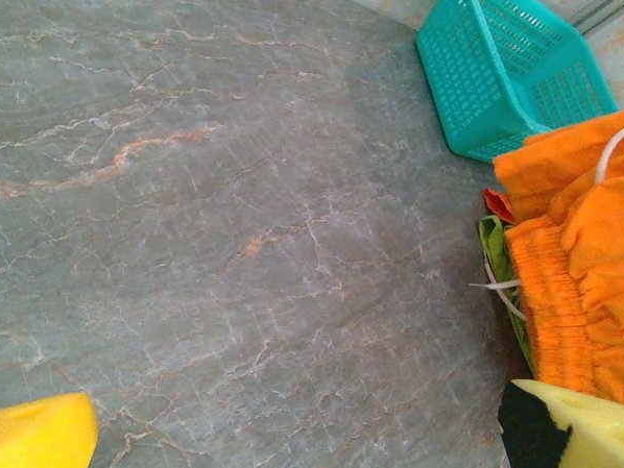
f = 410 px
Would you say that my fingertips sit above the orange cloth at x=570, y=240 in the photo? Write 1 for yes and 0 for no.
0

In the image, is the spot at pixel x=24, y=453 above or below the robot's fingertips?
below

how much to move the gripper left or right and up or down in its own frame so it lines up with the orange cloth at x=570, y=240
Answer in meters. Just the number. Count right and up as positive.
(0.22, -0.06)

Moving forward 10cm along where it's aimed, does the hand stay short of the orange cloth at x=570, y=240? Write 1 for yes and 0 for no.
1

